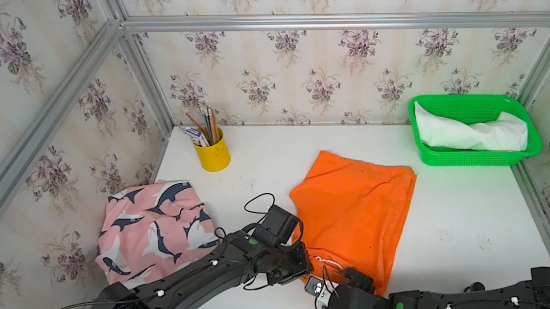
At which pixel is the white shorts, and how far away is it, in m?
(505, 131), 1.097 m
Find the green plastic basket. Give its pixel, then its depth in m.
(470, 111), 1.228 m
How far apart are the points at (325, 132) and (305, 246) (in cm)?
54.5
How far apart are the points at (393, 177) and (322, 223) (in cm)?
25.4
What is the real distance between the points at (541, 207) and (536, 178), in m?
0.115
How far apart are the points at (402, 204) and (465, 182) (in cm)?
23.3
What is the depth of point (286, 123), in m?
1.266
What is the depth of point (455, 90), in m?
1.189
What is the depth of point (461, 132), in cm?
111.3
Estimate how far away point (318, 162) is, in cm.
109.7
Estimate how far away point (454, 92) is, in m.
1.190
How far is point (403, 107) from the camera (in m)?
1.212
